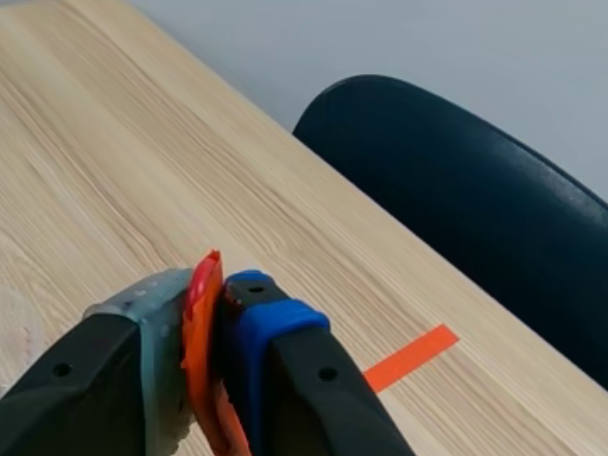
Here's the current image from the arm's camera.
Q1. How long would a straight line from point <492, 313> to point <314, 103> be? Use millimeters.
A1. Approximately 296 mm.

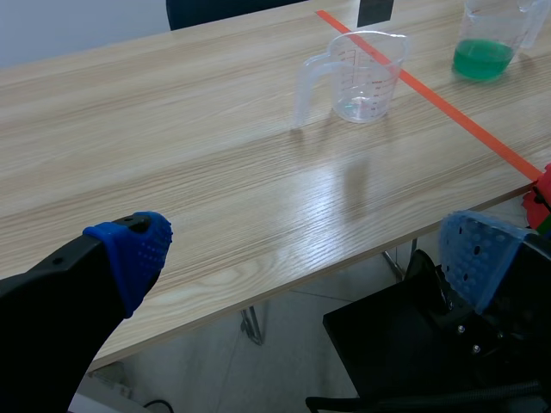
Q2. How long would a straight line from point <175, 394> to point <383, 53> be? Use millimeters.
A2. Approximately 955 mm.

